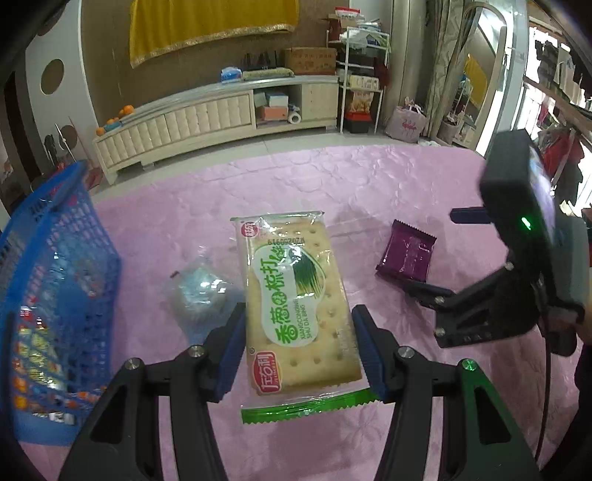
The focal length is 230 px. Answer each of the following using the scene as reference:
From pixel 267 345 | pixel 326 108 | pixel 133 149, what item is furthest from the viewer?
pixel 326 108

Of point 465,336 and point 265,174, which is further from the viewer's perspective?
point 265,174

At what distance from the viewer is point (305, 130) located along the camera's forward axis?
1.396 m

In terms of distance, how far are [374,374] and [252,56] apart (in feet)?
5.555

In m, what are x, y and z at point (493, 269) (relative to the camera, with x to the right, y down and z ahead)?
(0.239, 0.025, 0.202)

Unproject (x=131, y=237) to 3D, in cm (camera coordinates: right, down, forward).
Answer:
(-21.1, -1.4, 22.9)

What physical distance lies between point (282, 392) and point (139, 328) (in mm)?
162

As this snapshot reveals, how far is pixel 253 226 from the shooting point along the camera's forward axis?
13.4 cm

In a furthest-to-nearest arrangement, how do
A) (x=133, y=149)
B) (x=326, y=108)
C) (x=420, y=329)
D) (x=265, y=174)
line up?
(x=326, y=108) → (x=133, y=149) → (x=265, y=174) → (x=420, y=329)

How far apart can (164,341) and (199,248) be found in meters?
0.104

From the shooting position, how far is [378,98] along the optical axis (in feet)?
4.025

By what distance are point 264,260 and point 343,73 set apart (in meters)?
1.491

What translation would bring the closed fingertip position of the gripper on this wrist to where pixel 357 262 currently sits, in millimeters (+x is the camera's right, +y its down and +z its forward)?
(54, -22, 75)

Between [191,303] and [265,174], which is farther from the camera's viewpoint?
[265,174]

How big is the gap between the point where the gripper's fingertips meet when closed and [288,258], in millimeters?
31

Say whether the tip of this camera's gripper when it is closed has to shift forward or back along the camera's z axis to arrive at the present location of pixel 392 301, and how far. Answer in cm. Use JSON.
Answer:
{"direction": "forward", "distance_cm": 4.7}

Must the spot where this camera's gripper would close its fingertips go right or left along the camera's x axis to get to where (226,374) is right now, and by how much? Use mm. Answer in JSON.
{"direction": "left", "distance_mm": 27}

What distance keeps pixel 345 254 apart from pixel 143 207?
27.8 cm

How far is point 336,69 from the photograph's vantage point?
110.3cm

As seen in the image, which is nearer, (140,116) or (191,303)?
(191,303)

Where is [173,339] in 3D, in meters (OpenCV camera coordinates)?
(-0.106, 0.076, 0.159)

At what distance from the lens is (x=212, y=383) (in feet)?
0.208

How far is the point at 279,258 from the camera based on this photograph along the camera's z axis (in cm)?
12.2

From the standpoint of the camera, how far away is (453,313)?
0.117 meters

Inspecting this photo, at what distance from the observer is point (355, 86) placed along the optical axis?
44.10 inches

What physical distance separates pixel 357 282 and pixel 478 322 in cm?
10.8

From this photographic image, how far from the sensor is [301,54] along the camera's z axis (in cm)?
98.9
